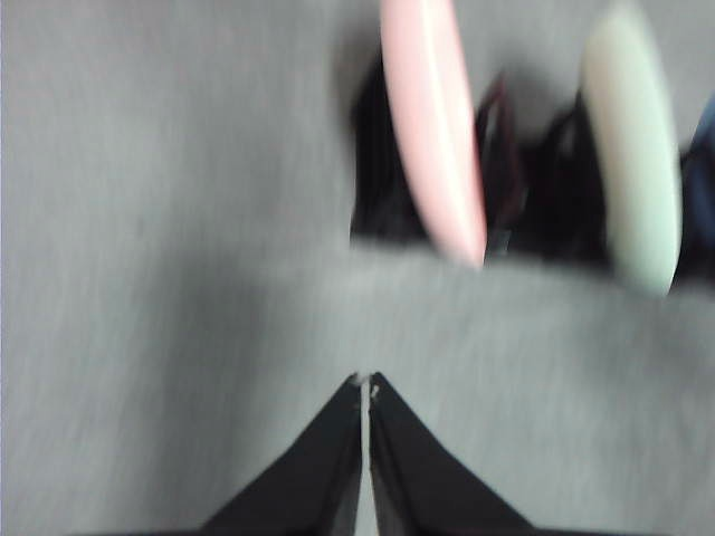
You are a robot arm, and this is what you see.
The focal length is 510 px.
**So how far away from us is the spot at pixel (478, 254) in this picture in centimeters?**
28.3 centimeters, roughly.

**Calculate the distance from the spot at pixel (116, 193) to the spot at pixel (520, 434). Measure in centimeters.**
It comes to 29.7 centimeters.

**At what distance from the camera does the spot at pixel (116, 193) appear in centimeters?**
The spot at pixel (116, 193) sits about 30.6 centimeters away.

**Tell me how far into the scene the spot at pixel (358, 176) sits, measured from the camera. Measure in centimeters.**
The depth is 37.1 centimeters.

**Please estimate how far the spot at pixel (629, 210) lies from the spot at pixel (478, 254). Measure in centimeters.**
~10.3 centimeters

